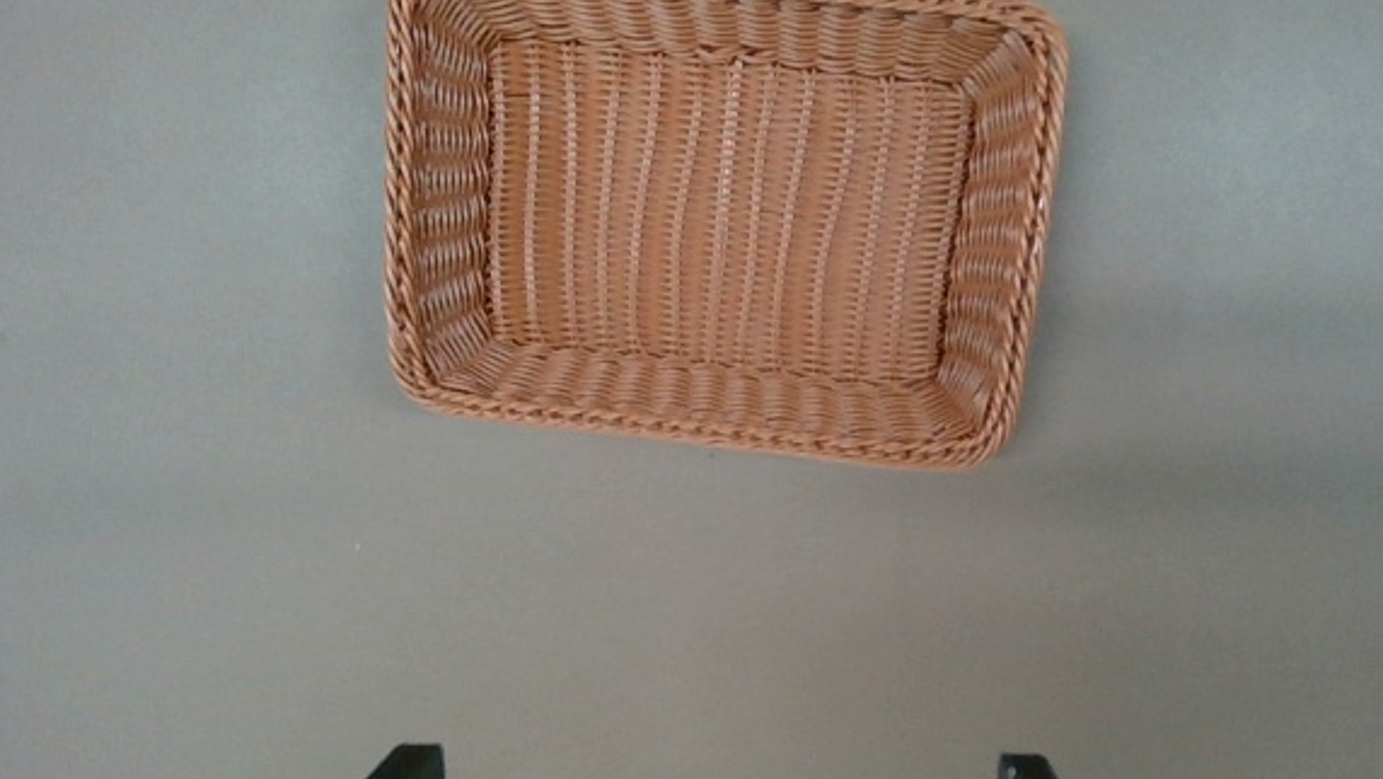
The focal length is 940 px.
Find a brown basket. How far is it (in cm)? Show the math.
Pixel: (712, 199)
Edges: (391, 163), (1042, 239)
Size in the image = sqrt((1042 - 391)**2 + (239 - 163)**2) = 655 px
Actual size ~ 34.1 cm
Depth = focal length * actual size / size in the image = 940 * 34.1 / 655 = 48.9 cm
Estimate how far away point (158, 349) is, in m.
0.570
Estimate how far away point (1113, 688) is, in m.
0.612
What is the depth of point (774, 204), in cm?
54.2
